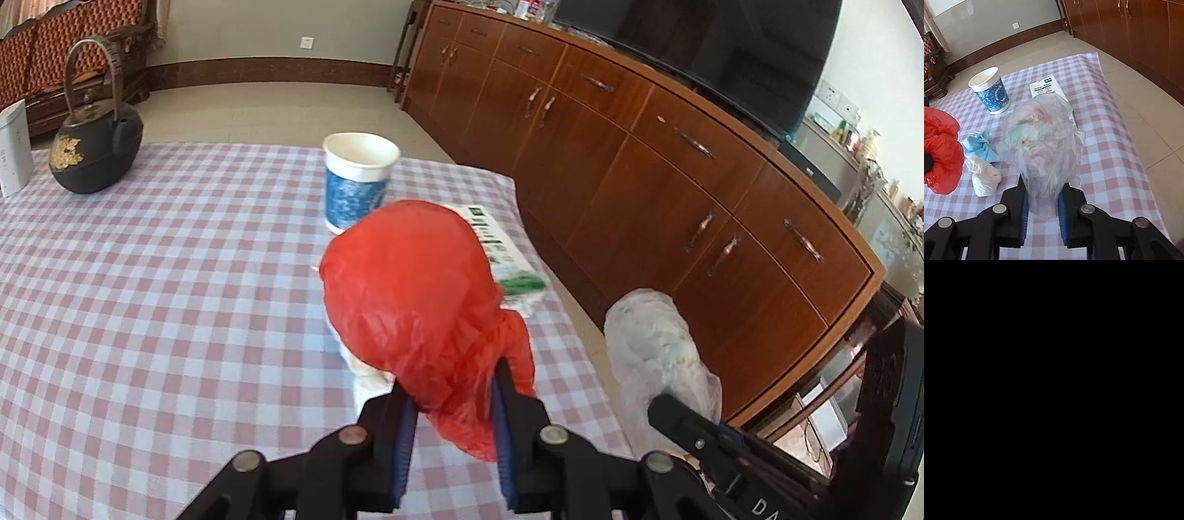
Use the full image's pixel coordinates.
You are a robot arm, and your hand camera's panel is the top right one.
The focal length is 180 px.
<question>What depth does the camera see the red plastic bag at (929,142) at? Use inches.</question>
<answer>Approximately 5.7 inches.</answer>
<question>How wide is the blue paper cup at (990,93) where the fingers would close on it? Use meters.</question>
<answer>0.057 meters</answer>
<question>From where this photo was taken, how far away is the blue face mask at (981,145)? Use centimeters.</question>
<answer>Somewhere near 27.9 centimeters.</answer>
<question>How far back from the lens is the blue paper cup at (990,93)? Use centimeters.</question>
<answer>33.4 centimeters.</answer>
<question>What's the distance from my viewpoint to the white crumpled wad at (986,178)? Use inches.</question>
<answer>8.8 inches.</answer>
